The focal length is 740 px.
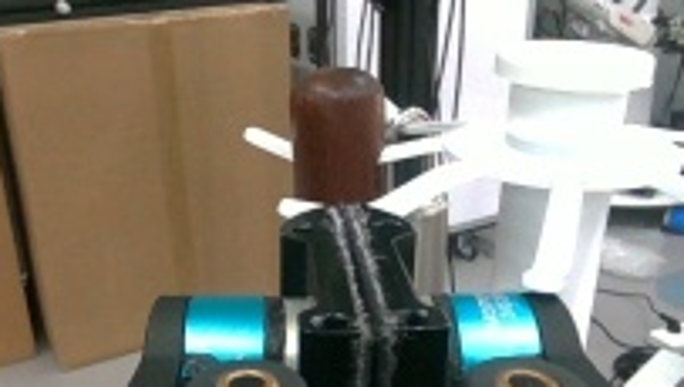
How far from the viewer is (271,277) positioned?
2228 mm

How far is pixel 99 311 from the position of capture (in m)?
1.948

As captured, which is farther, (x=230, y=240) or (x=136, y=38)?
(x=230, y=240)

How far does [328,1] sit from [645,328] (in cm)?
145.4

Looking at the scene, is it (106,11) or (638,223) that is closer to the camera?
(106,11)

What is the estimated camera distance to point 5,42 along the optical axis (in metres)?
1.651

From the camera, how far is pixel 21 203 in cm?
181.2

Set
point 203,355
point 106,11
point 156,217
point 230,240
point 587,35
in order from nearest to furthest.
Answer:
point 203,355 < point 106,11 < point 156,217 < point 230,240 < point 587,35

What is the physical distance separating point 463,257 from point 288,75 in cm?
99.7

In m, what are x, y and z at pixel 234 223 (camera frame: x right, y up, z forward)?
(-0.316, -0.089, 2.104)

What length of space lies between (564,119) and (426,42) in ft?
4.177

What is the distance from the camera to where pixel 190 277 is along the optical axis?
81.63 inches

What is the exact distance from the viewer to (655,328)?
85.85 inches

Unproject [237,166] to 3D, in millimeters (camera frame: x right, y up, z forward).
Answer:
(-299, 74, 2059)

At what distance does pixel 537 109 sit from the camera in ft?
0.406

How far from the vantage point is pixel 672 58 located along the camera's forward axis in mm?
3388

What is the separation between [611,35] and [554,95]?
2.840 m

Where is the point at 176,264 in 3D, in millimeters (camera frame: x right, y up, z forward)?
(-471, -201, 2036)

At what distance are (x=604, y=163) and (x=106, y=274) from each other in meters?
1.948

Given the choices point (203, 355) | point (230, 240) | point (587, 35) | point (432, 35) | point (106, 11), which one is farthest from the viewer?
point (587, 35)

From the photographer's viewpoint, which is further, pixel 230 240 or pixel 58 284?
pixel 230 240

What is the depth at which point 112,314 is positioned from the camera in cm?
197.2

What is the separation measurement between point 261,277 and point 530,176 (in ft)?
6.956
